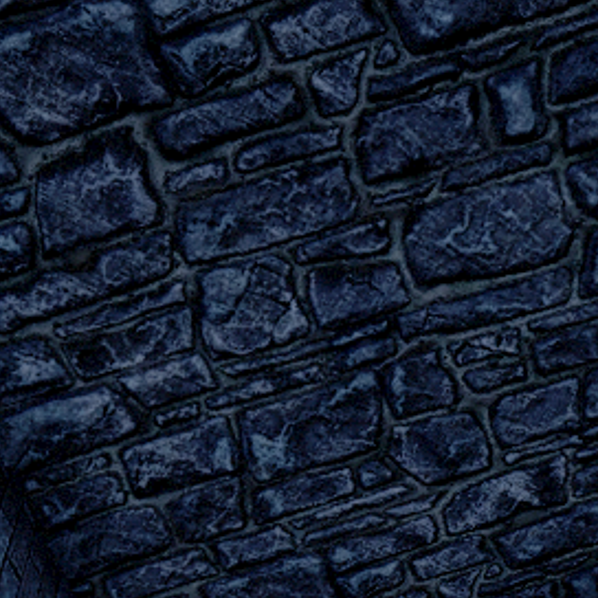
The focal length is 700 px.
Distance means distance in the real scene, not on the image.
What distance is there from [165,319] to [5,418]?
3.50ft

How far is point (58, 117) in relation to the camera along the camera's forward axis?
129 inches

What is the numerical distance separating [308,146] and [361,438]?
179 centimetres

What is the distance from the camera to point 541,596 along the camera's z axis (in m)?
4.99

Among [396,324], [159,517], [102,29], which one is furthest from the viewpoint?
[159,517]

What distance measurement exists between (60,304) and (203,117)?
1.23 m

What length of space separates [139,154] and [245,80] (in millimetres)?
626

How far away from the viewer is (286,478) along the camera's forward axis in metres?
4.28

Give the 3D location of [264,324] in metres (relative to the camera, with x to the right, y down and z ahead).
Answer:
(-0.19, 0.13, 3.85)

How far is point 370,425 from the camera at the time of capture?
13.8 ft

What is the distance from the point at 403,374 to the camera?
13.5 ft

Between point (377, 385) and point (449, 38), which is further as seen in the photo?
point (377, 385)

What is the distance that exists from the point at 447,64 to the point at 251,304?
157 cm

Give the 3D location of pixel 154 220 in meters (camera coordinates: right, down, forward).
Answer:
(-0.74, -0.40, 3.53)

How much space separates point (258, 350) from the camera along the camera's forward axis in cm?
391

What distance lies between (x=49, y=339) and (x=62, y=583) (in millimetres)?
1609

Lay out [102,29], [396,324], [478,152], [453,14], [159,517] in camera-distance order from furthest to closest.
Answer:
[159,517] → [396,324] → [478,152] → [453,14] → [102,29]

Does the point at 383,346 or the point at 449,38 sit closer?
the point at 449,38

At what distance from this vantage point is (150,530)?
4.28 m

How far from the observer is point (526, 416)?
4359 millimetres

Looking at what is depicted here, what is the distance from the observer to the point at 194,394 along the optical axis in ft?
13.0

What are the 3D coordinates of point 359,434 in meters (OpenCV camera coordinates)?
(0.35, 0.80, 4.23)

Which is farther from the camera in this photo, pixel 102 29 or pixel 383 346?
pixel 383 346
